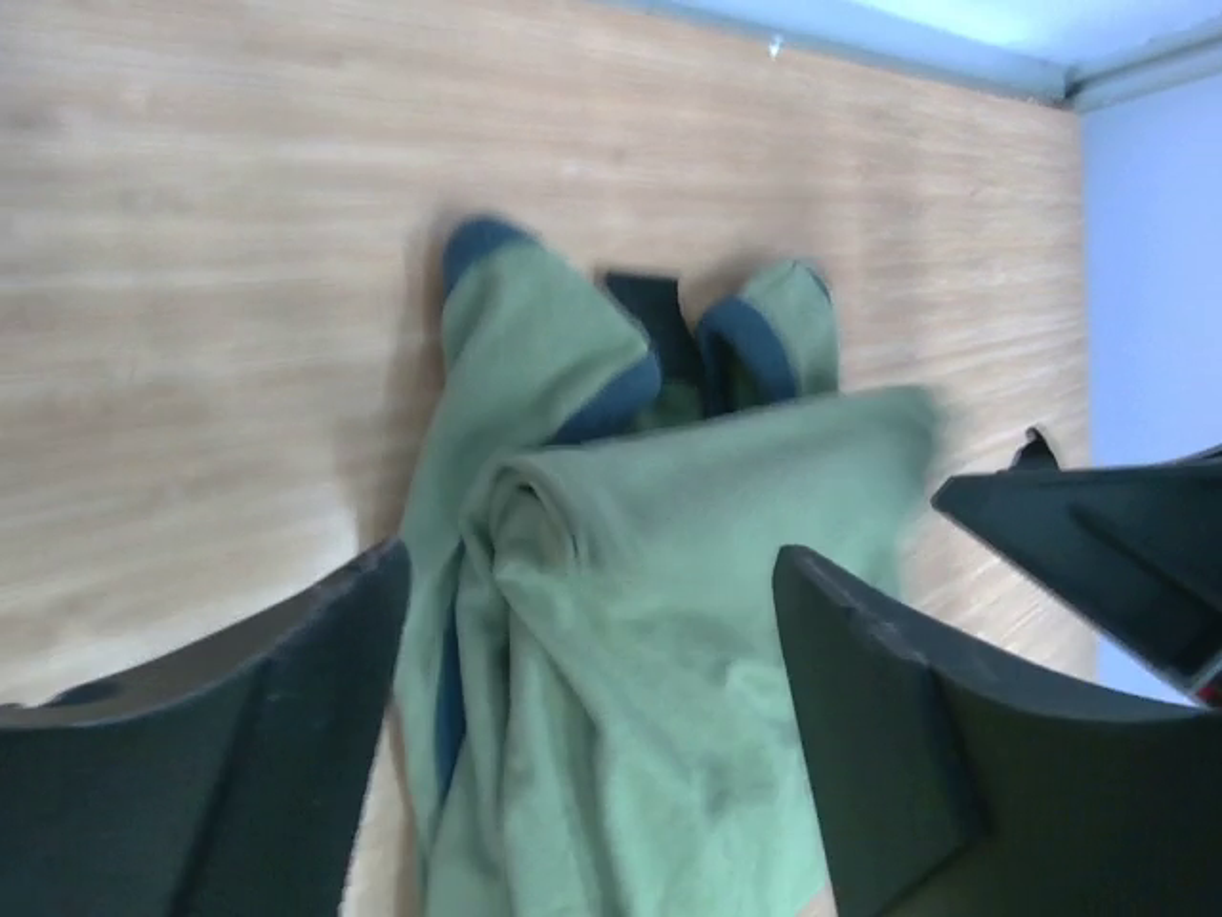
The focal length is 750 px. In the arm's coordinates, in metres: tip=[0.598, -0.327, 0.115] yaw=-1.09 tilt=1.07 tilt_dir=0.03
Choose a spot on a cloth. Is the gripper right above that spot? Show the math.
Cloth: pixel (625, 768)
Where the gripper would land: (425, 534)
Gap right in the picture: about 0.035 m
Gap up in the picture: about -0.060 m
Picture right, in the arm's axes = (cos(yaw), sin(yaw)) = (cos(-1.09), sin(-1.09)) = (0.462, -0.887)
Picture up, in the arm's axes = (-sin(yaw), cos(yaw)) = (0.887, 0.462)
Move = gap right * picture right + gap up * picture up = 0.035 * (0.462, -0.887) + (-0.060) * (0.887, 0.462) = (-0.037, -0.059) m
Target = tip + move = (0.598, -0.327) + (-0.037, -0.059) = (0.561, -0.386) m
Length of the move = sqrt((-0.037)^2 + (-0.059)^2) = 0.070 m
Lined up (within 0.02 m)? 0.070 >= 0.02, so no
